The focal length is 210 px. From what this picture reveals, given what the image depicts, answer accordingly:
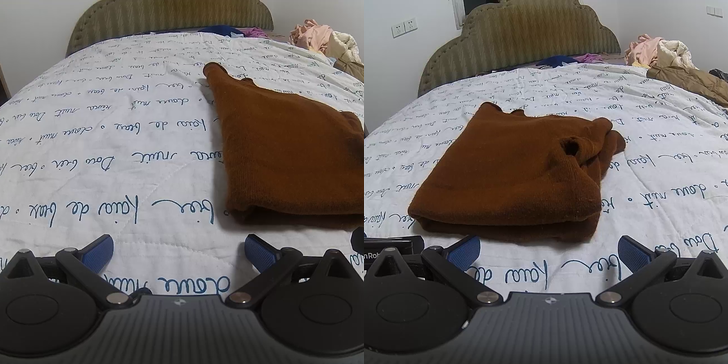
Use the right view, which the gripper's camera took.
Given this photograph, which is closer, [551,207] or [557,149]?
[551,207]

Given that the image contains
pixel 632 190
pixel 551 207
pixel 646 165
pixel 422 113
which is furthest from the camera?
pixel 422 113

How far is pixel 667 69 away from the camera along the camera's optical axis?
1.761 feet

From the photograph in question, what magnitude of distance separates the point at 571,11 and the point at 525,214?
2080mm

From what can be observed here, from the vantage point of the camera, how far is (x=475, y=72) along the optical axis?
4.235 ft

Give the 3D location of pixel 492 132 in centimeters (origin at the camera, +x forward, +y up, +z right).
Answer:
(28.9, 7.2, -7.8)

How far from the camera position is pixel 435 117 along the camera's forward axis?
506mm

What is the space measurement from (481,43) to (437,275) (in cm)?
158.6

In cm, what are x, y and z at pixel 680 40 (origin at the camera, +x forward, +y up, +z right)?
(142.7, 147.1, 136.6)

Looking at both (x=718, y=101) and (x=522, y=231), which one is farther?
(x=718, y=101)

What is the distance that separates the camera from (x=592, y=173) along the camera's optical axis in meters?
0.206

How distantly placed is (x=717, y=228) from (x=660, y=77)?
1.872ft

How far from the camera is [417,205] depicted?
0.190 meters

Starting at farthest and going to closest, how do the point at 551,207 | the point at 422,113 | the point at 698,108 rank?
the point at 422,113 → the point at 698,108 → the point at 551,207

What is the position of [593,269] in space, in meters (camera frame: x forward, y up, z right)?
(0.158, -0.071, 0.039)

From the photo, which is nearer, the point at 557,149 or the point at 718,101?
the point at 557,149

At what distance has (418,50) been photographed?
98.5cm

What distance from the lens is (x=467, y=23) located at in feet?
3.500

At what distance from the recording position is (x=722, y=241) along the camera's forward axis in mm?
148

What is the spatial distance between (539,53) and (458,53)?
68.0 centimetres

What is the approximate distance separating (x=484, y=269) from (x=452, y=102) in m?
0.594

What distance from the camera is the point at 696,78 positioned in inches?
18.55

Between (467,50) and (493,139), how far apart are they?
133.1 cm
